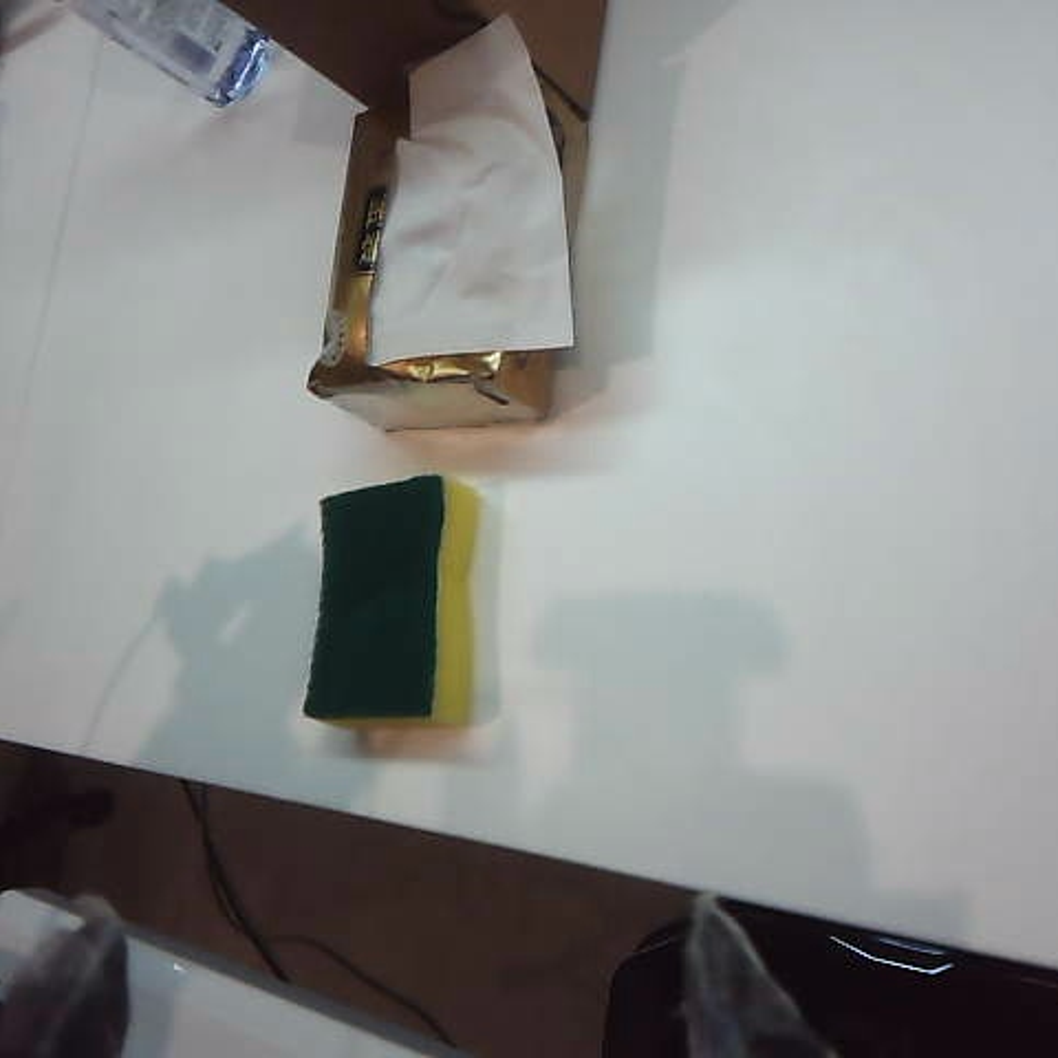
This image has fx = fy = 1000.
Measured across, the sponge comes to 7cm.
